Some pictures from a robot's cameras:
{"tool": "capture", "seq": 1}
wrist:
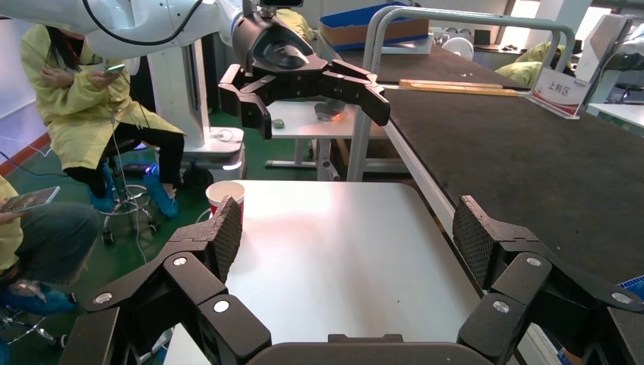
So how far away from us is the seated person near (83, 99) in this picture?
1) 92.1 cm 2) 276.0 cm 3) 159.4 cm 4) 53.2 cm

3)

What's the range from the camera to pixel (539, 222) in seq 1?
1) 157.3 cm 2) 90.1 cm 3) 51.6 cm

3)

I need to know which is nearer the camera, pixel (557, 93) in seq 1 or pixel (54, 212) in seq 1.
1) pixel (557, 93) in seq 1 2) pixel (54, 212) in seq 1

1)

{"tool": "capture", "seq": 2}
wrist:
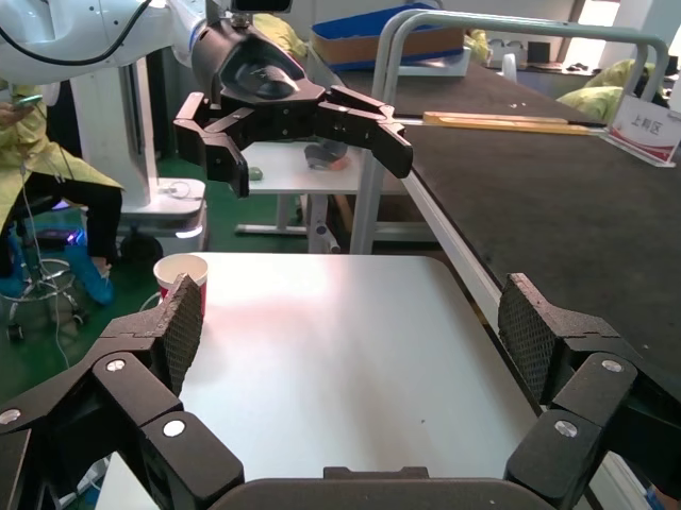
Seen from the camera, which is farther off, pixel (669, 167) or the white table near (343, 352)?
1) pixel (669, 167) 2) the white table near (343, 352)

1)

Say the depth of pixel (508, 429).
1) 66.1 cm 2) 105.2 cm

1)

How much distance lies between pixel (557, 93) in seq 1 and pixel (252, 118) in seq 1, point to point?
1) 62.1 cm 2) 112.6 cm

2)

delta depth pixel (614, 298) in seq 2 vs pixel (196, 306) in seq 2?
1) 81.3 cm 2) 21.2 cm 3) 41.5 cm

3)

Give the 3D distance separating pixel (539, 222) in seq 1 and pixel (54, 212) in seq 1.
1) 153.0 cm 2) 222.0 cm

1)

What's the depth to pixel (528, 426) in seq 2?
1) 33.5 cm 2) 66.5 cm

2)

